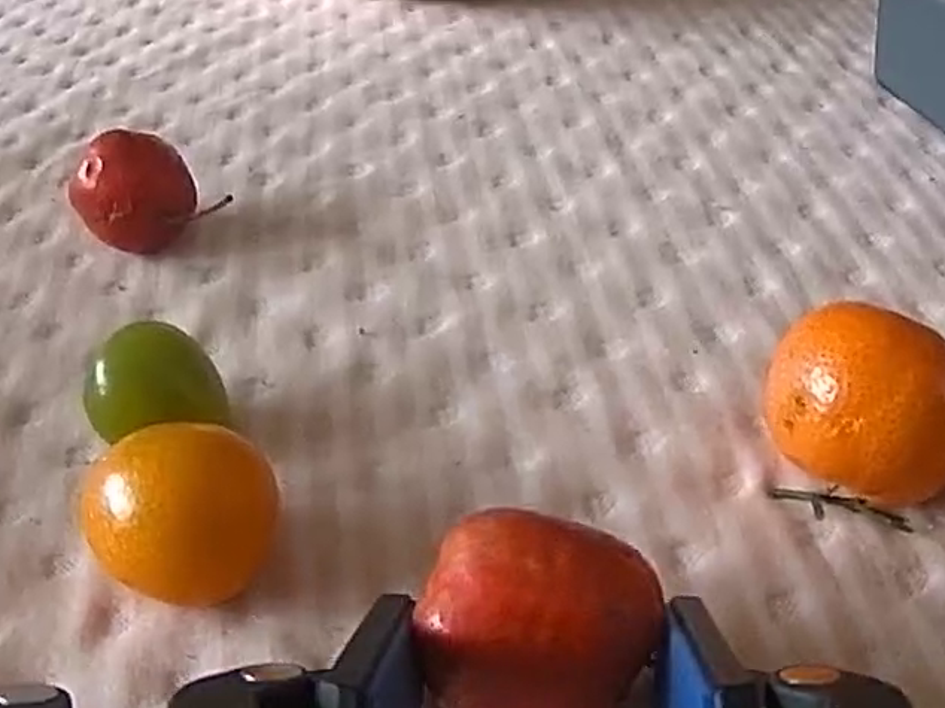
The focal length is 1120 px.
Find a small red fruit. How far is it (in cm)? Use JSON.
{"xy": [540, 616], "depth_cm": 14.0}
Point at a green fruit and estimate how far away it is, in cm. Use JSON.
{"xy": [151, 374], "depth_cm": 20.1}
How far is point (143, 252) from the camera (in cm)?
27.1
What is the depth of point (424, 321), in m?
0.248
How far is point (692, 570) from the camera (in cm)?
18.9
